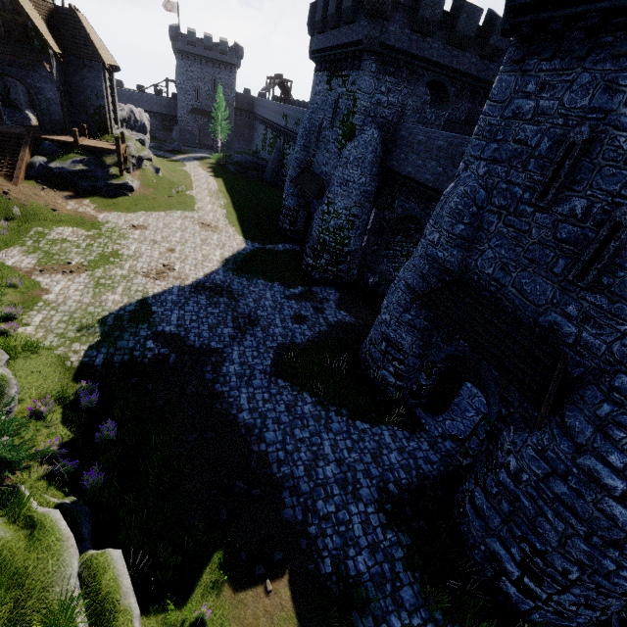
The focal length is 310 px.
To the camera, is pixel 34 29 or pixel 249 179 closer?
pixel 34 29

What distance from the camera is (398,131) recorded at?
1984 cm

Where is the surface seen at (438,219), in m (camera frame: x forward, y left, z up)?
(12.30, -4.90, 3.67)

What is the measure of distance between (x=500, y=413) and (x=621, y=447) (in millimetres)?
3617

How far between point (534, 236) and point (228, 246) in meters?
20.8

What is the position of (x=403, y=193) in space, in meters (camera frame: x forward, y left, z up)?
(20.25, -5.79, 7.75)

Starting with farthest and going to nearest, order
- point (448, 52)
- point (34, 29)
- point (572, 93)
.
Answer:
point (34, 29) > point (448, 52) > point (572, 93)

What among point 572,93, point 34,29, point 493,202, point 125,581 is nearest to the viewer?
point 125,581

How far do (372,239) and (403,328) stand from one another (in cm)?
1150

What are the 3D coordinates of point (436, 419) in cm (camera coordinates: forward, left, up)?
(1445, -567, -490)

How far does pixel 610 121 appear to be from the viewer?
770 centimetres

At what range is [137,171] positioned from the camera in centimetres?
3148

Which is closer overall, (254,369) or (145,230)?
(254,369)

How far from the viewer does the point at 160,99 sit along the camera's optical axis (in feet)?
189

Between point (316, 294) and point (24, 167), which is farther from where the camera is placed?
point (24, 167)

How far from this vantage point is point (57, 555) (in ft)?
19.1

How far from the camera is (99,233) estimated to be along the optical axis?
72.3ft

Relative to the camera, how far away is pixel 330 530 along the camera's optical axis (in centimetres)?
968

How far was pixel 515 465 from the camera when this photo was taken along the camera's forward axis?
29.8 feet

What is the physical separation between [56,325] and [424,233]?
16.6 metres

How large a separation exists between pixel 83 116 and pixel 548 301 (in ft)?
128

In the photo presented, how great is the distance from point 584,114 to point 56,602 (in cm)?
1556

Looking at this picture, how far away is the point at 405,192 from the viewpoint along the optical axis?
790 inches
